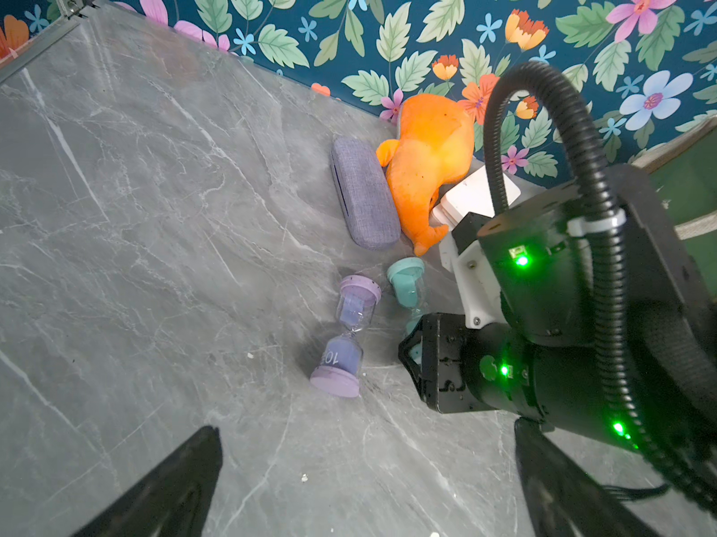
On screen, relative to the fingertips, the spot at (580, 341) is higher.
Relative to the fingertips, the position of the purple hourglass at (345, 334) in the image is higher.
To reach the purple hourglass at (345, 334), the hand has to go left.
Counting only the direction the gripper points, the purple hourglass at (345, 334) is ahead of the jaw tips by 17.1 centimeters.
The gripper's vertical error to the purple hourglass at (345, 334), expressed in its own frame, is 9.6 centimeters down.
